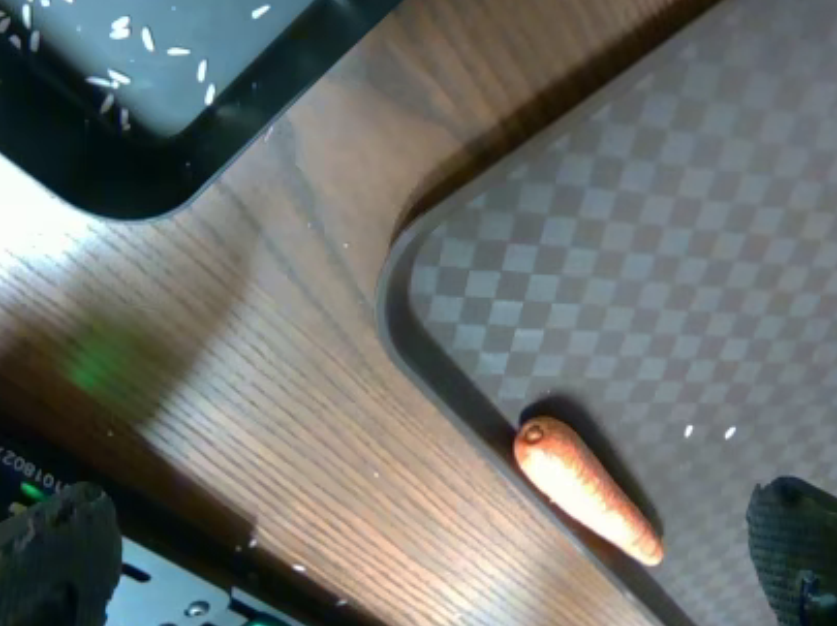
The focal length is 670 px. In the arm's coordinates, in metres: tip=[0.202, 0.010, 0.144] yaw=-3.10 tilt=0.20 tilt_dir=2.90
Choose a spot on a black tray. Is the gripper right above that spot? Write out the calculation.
Black tray: at (127, 174)
Going straight down, the gripper lands at: (339, 161)
Gap right in the image ≈ -0.064 m
Gap up in the image ≈ 0.006 m
Image right, in the arm's axes = (cos(yaw), sin(yaw)) = (cos(-3.10), sin(-3.10)) = (-0.999, -0.042)
Image up, in the arm's axes = (-sin(yaw), cos(yaw)) = (0.042, -0.999)
Move = gap right * image right + gap up * image up = -0.064 * (-0.999, -0.042) + 0.006 * (0.042, -0.999) = (0.064, -0.003) m
Target = tip + move = (0.202, 0.010) + (0.064, -0.003) = (0.266, 0.007) m
Length of the move = sqrt(0.064^2 + (-0.003)^2) = 0.064 m
Lined up (within 0.02 m)? 0.064 >= 0.02, so no
